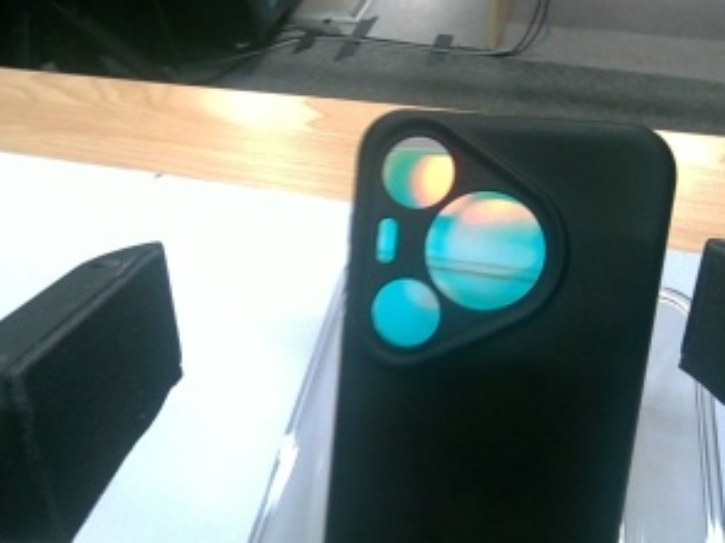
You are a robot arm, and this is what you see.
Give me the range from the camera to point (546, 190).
About 0.121 meters
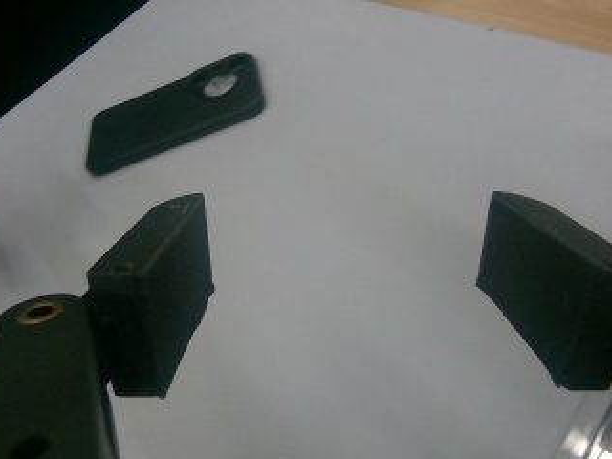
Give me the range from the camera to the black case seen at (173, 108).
About 0.360 meters
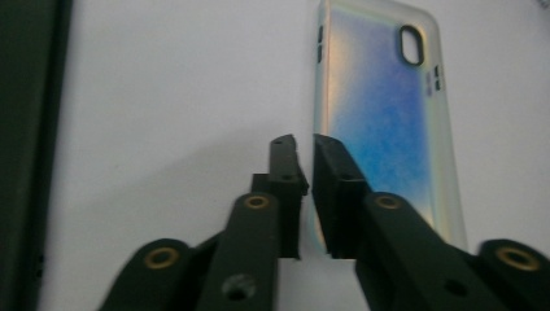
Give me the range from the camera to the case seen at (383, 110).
About 0.151 meters
